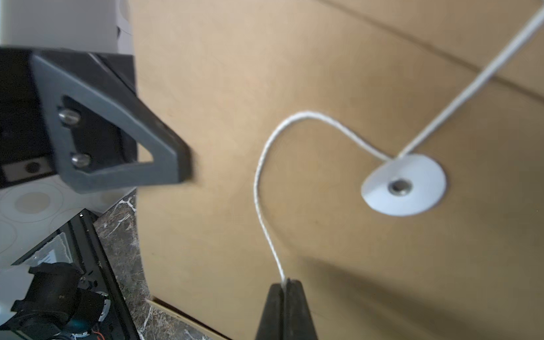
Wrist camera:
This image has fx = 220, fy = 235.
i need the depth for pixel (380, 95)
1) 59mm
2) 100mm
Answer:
1
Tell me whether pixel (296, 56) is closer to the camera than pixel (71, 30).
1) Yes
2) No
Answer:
1
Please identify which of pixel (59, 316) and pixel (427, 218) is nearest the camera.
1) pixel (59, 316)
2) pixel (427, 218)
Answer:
2
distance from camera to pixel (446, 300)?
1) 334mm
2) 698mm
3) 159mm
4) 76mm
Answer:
4
